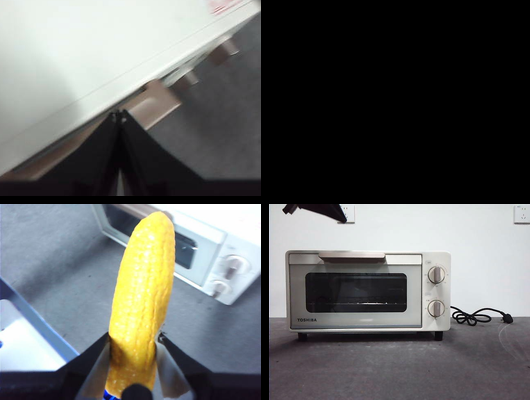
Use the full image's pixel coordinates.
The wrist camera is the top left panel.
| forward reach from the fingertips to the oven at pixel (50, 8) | 117 millimeters |
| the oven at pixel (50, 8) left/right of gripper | left |
